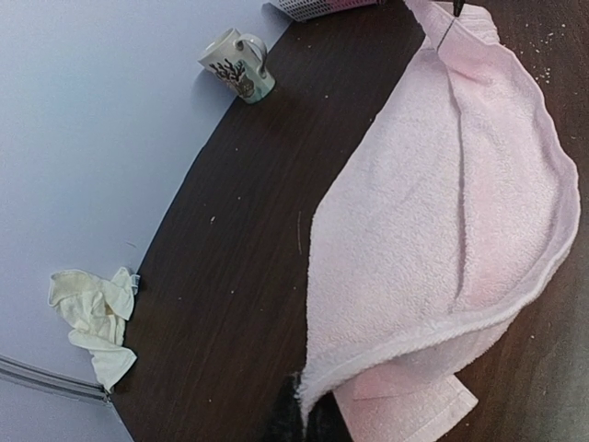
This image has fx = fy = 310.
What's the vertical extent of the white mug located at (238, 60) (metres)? About 0.136 metres
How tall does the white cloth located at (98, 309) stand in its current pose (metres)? About 0.138 metres
